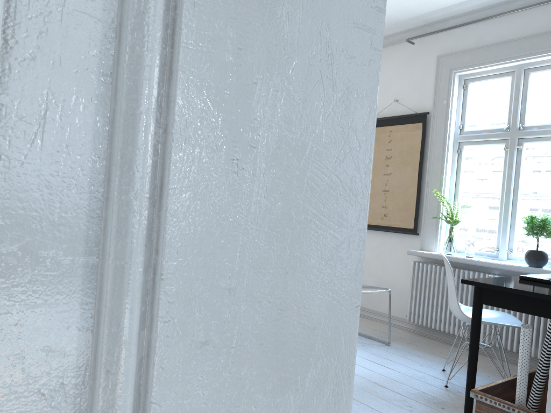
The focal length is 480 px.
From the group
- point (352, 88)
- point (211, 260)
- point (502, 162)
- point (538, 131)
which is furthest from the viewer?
point (502, 162)

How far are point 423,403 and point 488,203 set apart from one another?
2.03 m

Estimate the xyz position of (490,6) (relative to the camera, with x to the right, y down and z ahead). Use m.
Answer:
(1.75, -1.70, 3.89)

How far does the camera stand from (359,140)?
255 mm

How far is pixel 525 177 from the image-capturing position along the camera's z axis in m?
3.81

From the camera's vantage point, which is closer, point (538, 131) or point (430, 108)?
point (538, 131)

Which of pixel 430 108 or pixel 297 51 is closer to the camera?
pixel 297 51

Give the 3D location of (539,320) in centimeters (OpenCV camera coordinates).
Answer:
(192, 77, 346)

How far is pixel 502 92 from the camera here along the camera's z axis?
4.00m

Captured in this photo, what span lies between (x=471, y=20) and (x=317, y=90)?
14.7ft

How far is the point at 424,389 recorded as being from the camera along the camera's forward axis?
2.91 metres

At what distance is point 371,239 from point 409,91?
1494 millimetres

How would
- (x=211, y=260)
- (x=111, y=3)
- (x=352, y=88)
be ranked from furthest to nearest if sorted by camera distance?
(x=352, y=88) → (x=211, y=260) → (x=111, y=3)

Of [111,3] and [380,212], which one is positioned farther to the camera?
[380,212]

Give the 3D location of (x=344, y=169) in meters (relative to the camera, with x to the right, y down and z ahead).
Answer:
(0.04, -0.02, 0.25)

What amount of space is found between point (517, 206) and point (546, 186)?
0.26m

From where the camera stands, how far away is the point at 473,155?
4176 millimetres

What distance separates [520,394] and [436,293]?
2.09 m

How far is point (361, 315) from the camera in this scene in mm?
4840

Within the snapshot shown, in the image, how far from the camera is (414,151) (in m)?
4.47

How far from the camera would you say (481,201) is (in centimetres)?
409

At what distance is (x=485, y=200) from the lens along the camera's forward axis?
160 inches

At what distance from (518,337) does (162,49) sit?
157 inches
